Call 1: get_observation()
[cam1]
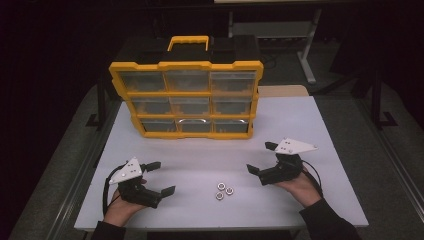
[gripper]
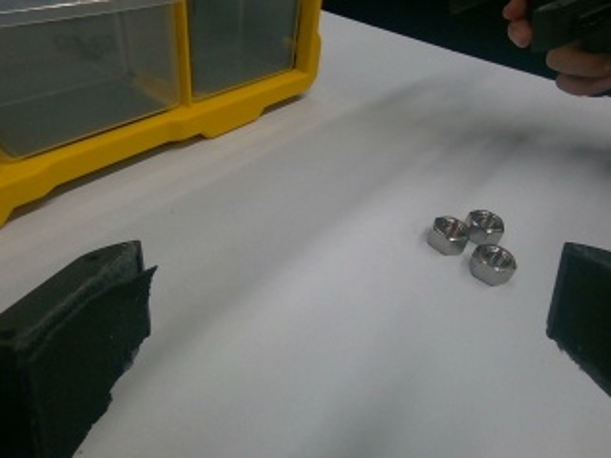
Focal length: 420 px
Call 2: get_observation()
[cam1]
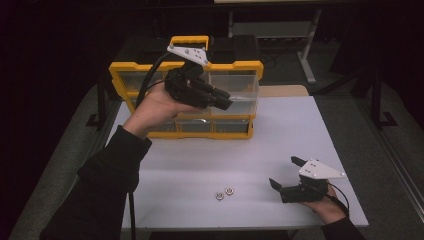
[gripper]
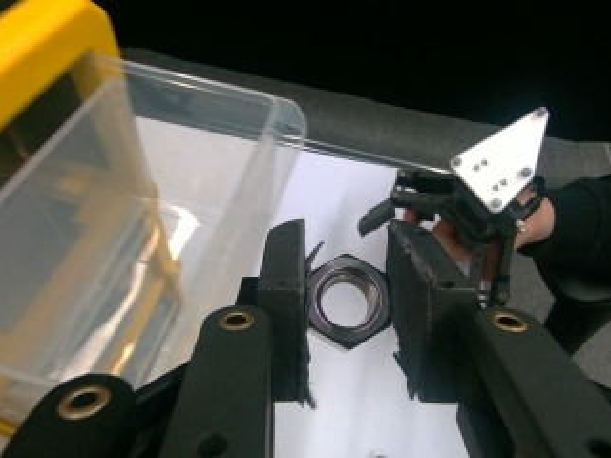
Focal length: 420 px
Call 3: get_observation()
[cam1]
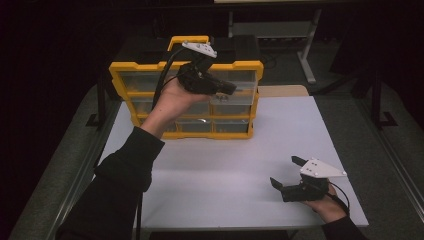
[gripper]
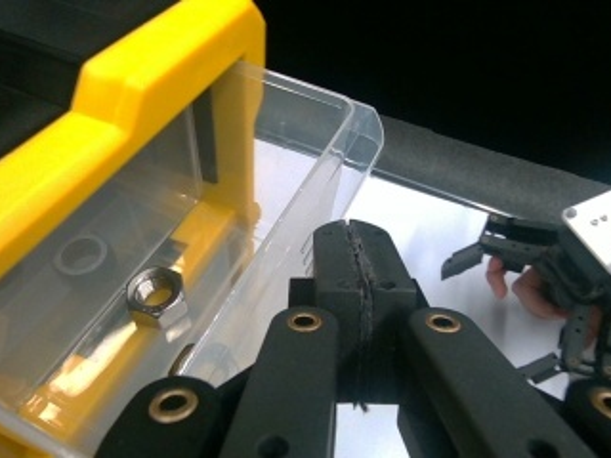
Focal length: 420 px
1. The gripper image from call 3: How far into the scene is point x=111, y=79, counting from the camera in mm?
Point x=111, y=79 sits about 97 mm away.
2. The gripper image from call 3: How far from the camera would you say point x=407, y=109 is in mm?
Around 1457 mm.
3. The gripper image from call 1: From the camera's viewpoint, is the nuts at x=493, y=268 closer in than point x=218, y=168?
Yes
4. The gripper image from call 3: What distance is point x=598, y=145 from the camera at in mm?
Looks like 1278 mm.
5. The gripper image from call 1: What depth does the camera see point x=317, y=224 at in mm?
249 mm, roughly.
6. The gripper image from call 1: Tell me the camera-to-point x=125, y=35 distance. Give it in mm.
Maybe 231 mm.
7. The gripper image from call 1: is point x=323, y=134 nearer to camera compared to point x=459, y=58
Yes
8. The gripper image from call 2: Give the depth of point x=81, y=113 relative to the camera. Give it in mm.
I'd say 145 mm.
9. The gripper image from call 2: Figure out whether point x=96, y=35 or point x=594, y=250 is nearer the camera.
Going with point x=96, y=35.
